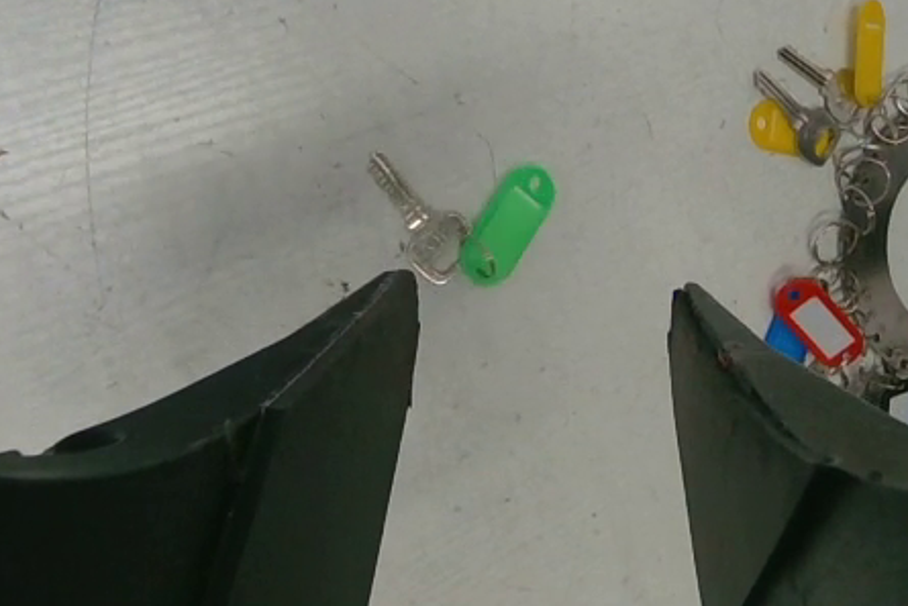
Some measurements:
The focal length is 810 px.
Along whichever side is longest, how long is the green key at (519, 205), in centimetres? Tell me briefly.
Probably 5.0 cm.

gripper aperture needed for the green key at (519, 205), in centimetres? Answer in a sentence.
It's about 2.1 cm across.

For the yellow key at (868, 21) and the green key at (519, 205), whose distance to the camera is larger? Answer in a sentence.
It would be the yellow key.

Measure the yellow key at (868, 21) to the green key at (519, 205), straight line. Report lengths in centimetres. Tell me briefly.
About 18.6 cm apart.

